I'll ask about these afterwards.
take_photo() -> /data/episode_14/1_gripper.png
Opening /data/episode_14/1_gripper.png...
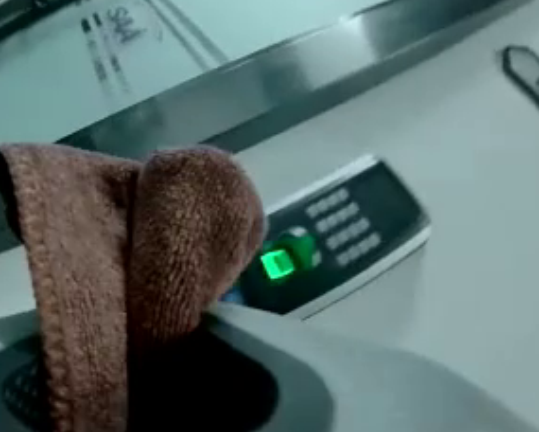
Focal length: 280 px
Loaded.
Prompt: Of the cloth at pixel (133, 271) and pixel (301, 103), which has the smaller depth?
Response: cloth at pixel (133, 271)

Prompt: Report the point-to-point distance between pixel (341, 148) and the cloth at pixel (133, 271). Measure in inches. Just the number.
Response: 10.8

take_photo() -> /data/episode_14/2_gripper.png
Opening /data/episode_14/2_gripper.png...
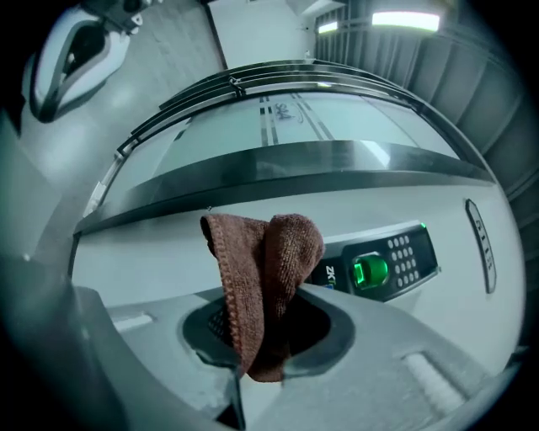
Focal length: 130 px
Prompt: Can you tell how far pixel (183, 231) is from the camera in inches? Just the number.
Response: 6.8

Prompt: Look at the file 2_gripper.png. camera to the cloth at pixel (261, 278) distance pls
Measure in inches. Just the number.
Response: 2.8

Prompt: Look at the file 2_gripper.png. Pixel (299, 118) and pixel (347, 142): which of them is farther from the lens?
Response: pixel (299, 118)

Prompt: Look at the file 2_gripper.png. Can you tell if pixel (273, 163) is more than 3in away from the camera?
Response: yes

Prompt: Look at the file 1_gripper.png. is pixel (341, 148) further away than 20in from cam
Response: no

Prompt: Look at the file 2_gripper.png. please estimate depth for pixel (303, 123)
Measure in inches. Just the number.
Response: 15.3

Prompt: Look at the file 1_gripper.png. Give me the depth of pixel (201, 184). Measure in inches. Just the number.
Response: 3.0

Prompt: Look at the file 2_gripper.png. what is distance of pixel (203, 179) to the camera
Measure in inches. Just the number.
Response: 7.2

